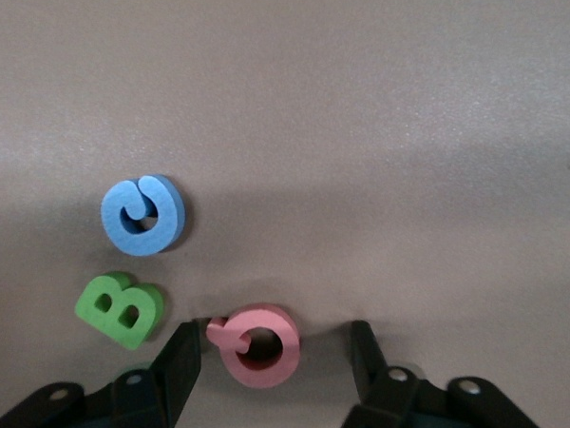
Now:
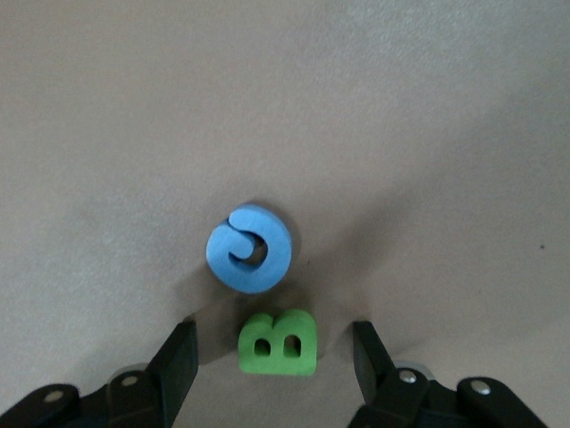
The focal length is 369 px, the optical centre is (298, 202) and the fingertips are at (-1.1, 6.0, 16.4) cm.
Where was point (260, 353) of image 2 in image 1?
[99, 306]
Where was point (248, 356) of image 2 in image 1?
[87, 303]
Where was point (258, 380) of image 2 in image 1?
[84, 329]
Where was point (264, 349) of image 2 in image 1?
[105, 305]
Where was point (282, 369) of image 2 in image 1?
[110, 331]
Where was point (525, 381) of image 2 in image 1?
out of view
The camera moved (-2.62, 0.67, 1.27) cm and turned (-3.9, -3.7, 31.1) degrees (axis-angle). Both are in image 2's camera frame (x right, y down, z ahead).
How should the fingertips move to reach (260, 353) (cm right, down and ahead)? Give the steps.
In image 1: (99, 306)
Lens distortion: small
Without the rotation = (99, 306) rotated by (3.9, 3.7, -31.1) degrees = (203, 355)
Disparity in x = 203 − 260 = -57 px
Pixels from centre = 203 − 298 = -95 px
Depth = (focal length × move right − pixels from centre × move ahead) / disparity = (369 × (-2.62) − (-95) × 1.27) / (-57) = (-966.78 − (-120.65)) / (-57) = -846.13 / (-57) = 14.8 cm
Right of the camera = (x − centre x) × depth / focal length = (260 − 298) × 14.8 / 369 = -1.5 cm
Down from the camera = (y − centre y) × depth / focal length = (353 − 202) × 14.8 / 369 = 6.1 cm
Offset = (right, down, depth) − fingertips = (-1.5, 6.1, 14.8) − (-1.1, 6.0, 16.4) = (-0.4, 0.1, -1.6) cm
Between the fingers? yes
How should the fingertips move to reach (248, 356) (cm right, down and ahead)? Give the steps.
In image 1: (87, 303)
Lens distortion: small
Without the rotation = (87, 303) rotated by (3.9, 3.7, -31.1) degrees = (192, 358)
Disparity in x = 192 − 248 = -56 px
Pixels from centre = 192 − 298 = -106 px
Depth = (focal length × move right − pixels from centre × move ahead) / disparity = (369 × (-2.62) − (-106) × 1.27) / (-56) = (-966.78 − (-134.62)) / (-56) = -832.16 / (-56) = 14.9 cm
Right of the camera = (x − centre x) × depth / focal length = (248 − 298) × 14.9 / 369 = -2.0 cm
Down from the camera = (y − centre y) × depth / focal length = (356 − 202) × 14.9 / 369 = 6.2 cm
Offset = (right, down, depth) − fingertips = (-2.0, 6.2, 14.9) − (-1.1, 6.0, 16.4) = (-0.9, 0.2, -1.5) cm
Between the fingers? yes
